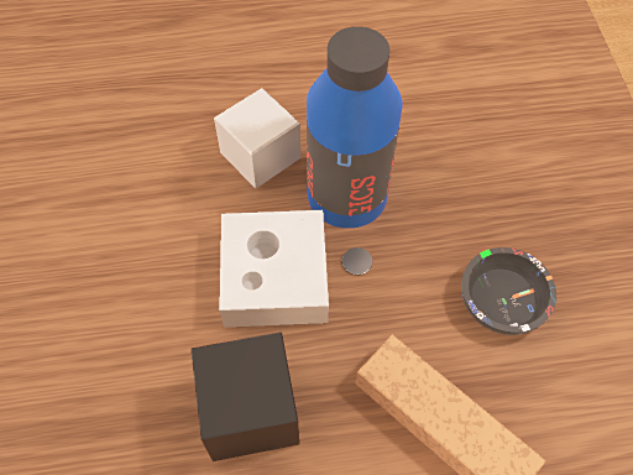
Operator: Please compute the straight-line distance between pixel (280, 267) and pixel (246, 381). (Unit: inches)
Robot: 3.0
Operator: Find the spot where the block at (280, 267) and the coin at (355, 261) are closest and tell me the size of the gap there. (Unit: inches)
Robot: 0.4
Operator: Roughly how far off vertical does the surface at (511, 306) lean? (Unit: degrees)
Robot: 90
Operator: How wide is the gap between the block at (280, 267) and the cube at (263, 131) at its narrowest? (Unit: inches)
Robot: 1.2
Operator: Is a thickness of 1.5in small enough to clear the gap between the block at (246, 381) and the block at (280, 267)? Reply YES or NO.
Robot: NO
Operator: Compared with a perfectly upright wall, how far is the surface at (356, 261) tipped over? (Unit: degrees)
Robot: 90
